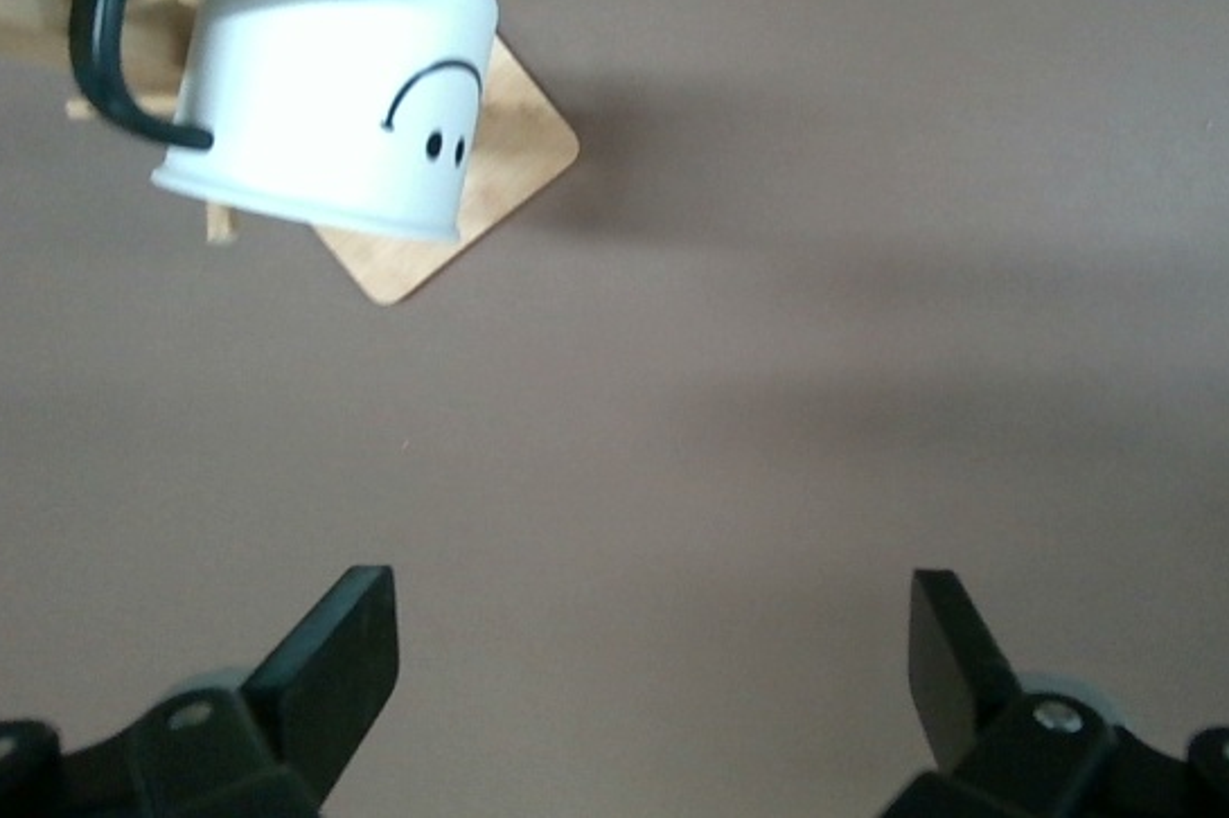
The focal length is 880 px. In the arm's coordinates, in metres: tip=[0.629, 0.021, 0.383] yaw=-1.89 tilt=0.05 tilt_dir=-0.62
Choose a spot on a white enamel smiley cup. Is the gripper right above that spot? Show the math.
White enamel smiley cup: at (337, 61)
Spot straight below the gripper: (684, 361)
Gap right in the image ≈ -0.092 m
Gap up in the image ≈ 0.125 m
Image right, in the arm's axes = (cos(yaw), sin(yaw)) = (cos(-1.89), sin(-1.89)) = (-0.314, -0.949)
Image up, in the arm's axes = (-sin(yaw), cos(yaw)) = (0.949, -0.314)
Move = gap right × image right + gap up × image up = -0.092 × (-0.314, -0.949) + 0.125 × (0.949, -0.314) = (0.148, 0.048) m
New position = tip + move = (0.629, 0.021) + (0.148, 0.048) = (0.777, 0.069) m
Length of the move = √(0.148² + 0.048²) = 0.156 m
Lined up (within 0.02 m)? 0.156 ≥ 0.02, so no
